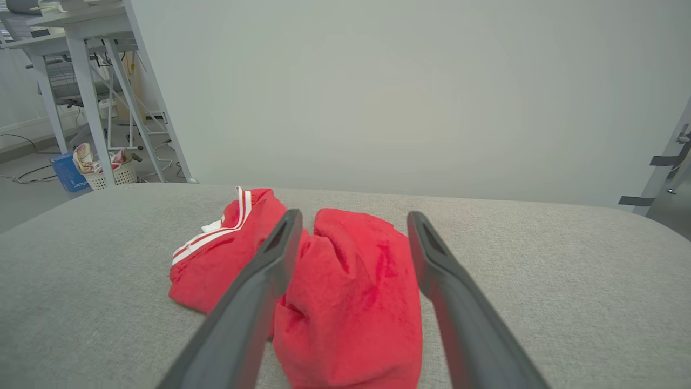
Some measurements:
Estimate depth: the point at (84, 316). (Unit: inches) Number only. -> 9.9
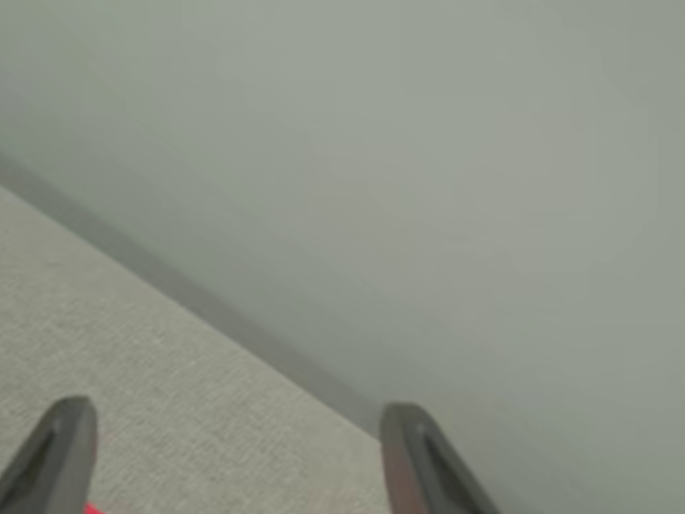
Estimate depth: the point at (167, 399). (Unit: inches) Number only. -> 13.4
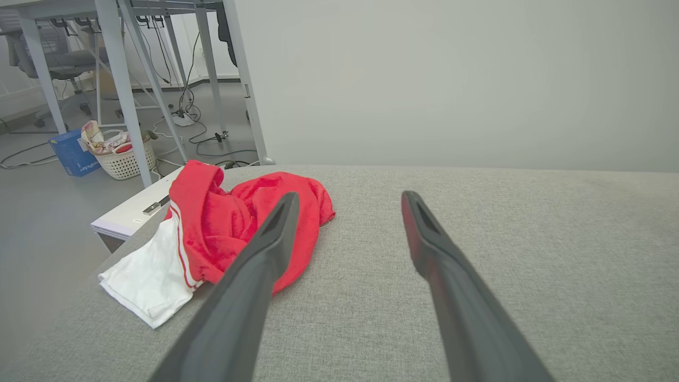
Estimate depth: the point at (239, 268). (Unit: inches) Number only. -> 2.7
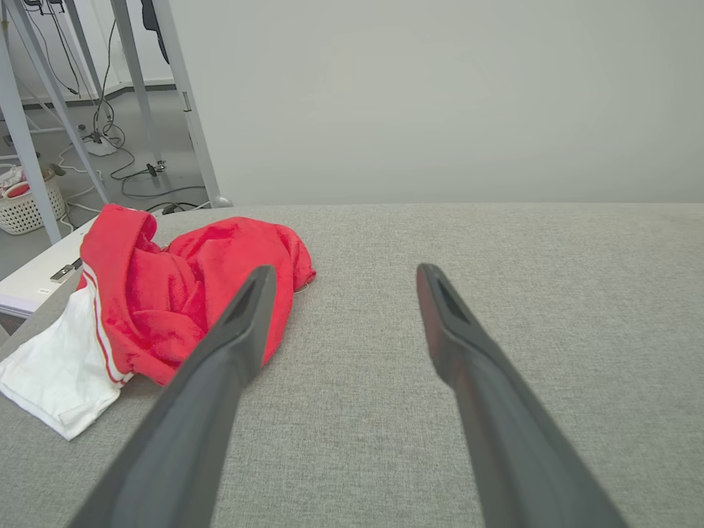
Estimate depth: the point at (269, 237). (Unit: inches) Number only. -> 13.0
